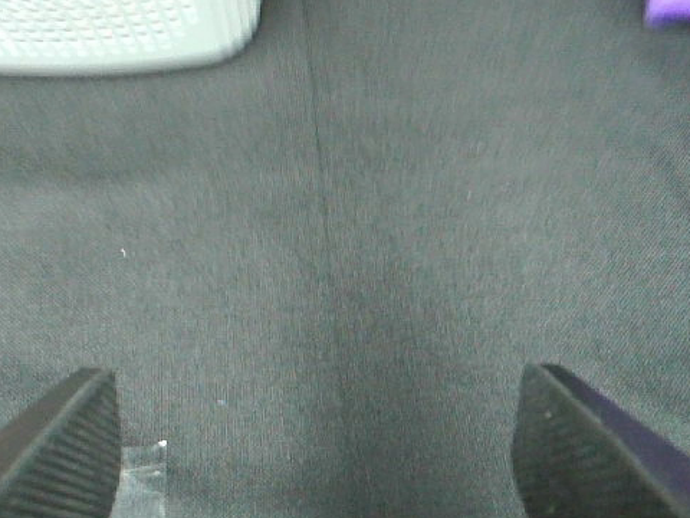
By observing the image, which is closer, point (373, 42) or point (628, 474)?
point (628, 474)

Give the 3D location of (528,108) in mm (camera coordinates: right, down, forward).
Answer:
(117, -96, 456)

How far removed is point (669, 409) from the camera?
0.390 meters

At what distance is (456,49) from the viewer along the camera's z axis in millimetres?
471

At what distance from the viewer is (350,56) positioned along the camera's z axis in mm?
468

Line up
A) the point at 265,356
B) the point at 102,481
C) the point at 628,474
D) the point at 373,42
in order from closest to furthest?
the point at 628,474
the point at 102,481
the point at 265,356
the point at 373,42

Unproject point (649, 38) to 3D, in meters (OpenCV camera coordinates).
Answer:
(0.200, -0.146, 0.475)

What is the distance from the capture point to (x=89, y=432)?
0.343 ft

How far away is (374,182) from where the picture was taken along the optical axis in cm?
43.6

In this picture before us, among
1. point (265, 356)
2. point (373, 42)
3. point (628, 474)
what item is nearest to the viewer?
point (628, 474)

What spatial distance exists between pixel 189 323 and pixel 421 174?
16.7 centimetres

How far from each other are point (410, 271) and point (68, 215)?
209 mm

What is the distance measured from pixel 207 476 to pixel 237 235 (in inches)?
5.39

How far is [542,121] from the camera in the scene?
45.3cm

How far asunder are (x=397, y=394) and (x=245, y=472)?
90mm

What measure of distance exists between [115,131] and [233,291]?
0.134 meters

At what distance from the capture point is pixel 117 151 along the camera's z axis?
0.441m

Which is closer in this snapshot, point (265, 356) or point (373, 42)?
point (265, 356)

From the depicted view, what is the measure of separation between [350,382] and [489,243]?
117 millimetres

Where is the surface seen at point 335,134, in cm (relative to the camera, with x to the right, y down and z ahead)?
(-0.6, -7.9, 44.7)

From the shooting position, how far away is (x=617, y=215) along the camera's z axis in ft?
1.416

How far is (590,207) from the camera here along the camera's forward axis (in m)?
0.433
